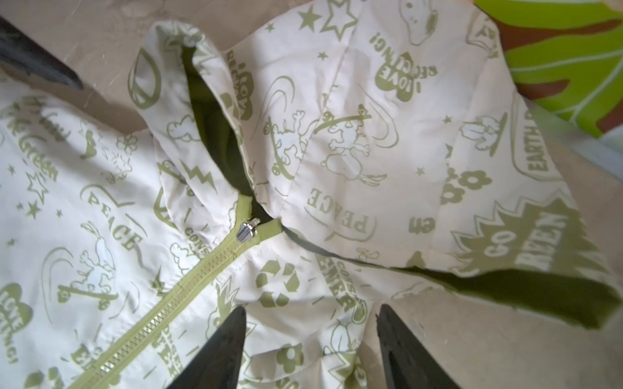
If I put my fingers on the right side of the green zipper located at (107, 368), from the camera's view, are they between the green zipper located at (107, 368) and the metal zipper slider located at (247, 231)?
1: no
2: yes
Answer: 2: yes
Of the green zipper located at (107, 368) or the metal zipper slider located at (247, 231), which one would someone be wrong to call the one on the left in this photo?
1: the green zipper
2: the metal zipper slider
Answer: 2: the metal zipper slider
